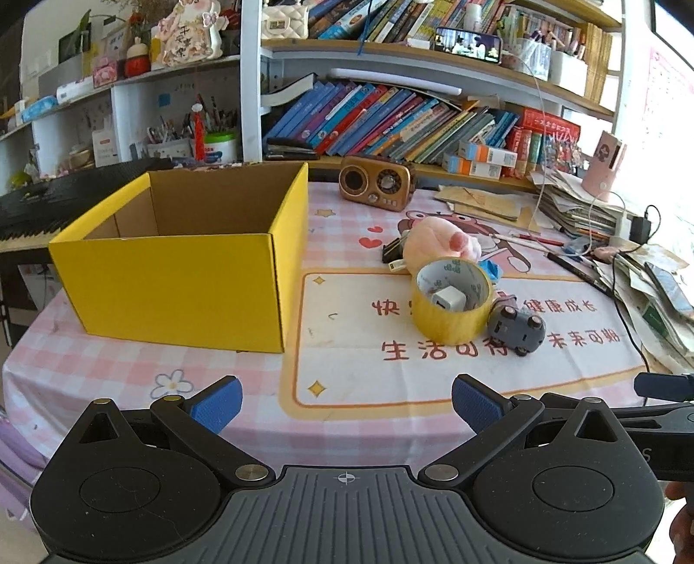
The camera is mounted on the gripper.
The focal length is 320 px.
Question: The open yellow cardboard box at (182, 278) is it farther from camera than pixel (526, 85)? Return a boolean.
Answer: False

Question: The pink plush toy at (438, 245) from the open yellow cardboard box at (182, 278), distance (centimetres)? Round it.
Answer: About 26 cm, straight-line.

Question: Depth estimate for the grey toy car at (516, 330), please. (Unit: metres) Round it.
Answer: 0.29 m.

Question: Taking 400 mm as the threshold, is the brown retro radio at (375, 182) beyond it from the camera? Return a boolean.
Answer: True

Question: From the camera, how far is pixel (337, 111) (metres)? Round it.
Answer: Approximately 0.66 m.

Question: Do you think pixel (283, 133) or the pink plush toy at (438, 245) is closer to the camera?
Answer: The pink plush toy at (438, 245), it seems.

